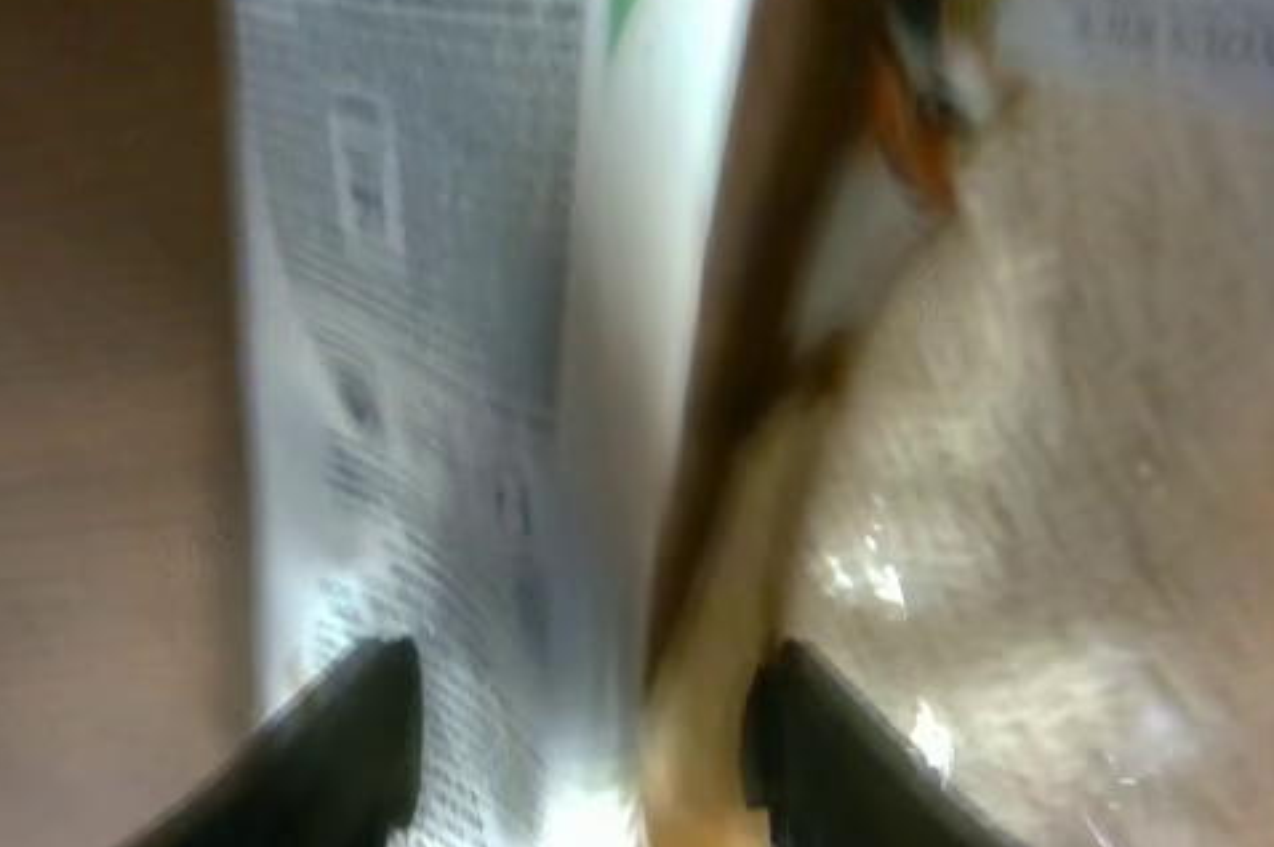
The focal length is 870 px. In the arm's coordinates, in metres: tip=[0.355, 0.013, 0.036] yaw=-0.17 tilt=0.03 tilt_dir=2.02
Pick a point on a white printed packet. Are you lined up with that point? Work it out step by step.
White printed packet: at (422, 296)
Going straight down, the gripper lands at: (573, 491)
Error right in the picture ≈ -0.022 m
Error up in the picture ≈ 0.032 m
Picture right, in the arm's axes = (cos(yaw), sin(yaw)) = (cos(-0.17), sin(-0.17)) = (0.986, -0.169)
Picture up, in the arm's axes = (-sin(yaw), cos(yaw)) = (0.169, 0.986)
Move = error right × picture right + error up × picture up = -0.022 × (0.986, -0.169) + 0.032 × (0.169, 0.986) = (-0.016, 0.035) m
Target = tip + move = (0.355, 0.013) + (-0.016, 0.035) = (0.339, 0.048) m
Length of the move = √((-0.016)² + 0.035²) = 0.038 m
Lined up (within 0.02 m)? 0.038 ≥ 0.02, so no
